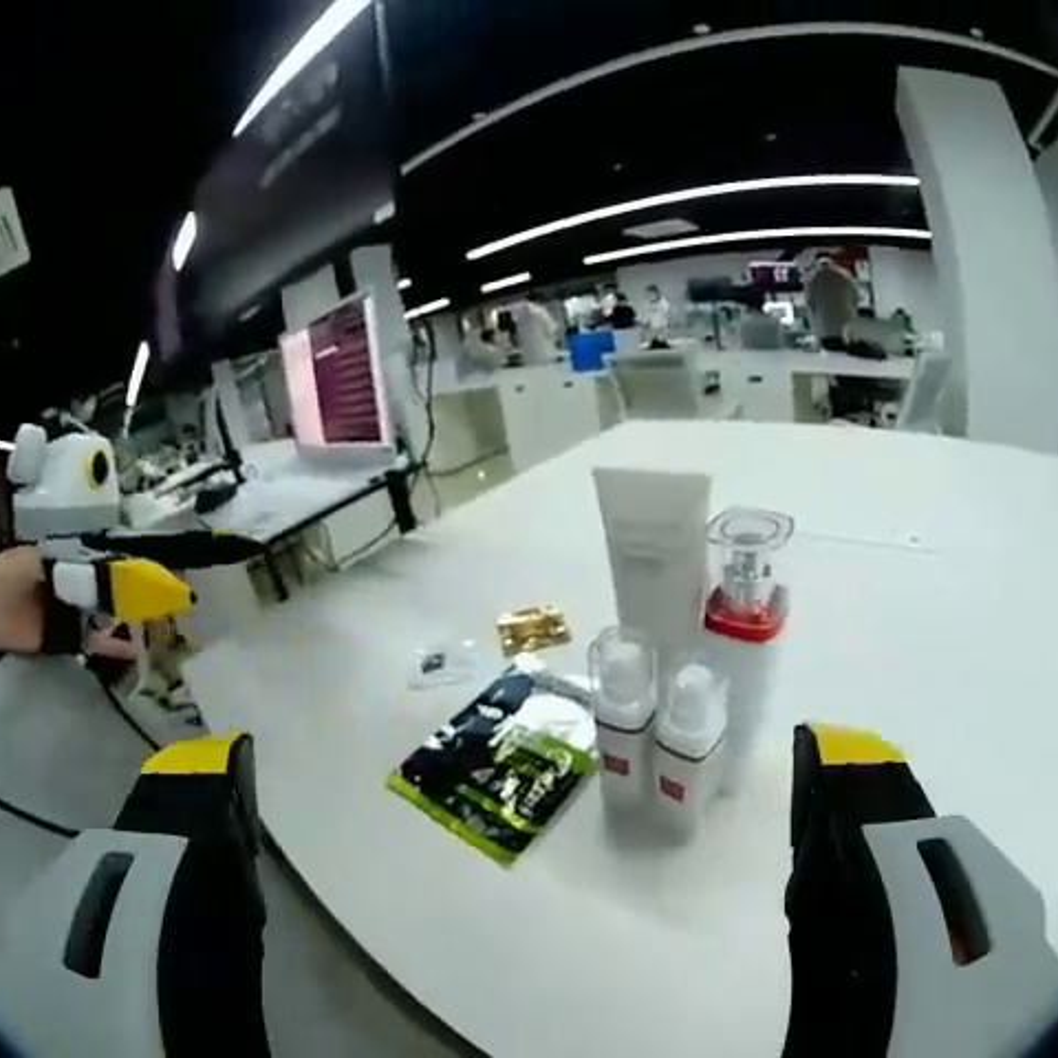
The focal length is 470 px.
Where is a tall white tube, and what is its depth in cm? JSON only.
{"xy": [655, 563], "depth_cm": 22.3}
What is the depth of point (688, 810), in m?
0.195
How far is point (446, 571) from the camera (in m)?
0.598
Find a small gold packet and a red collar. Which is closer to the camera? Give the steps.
Small gold packet: at (532, 629), depth: about 44.4 cm
Red collar: at (743, 629), depth: about 18.9 cm
Depths: 18.9 < 44.4
Answer: red collar
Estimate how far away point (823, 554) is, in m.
0.446
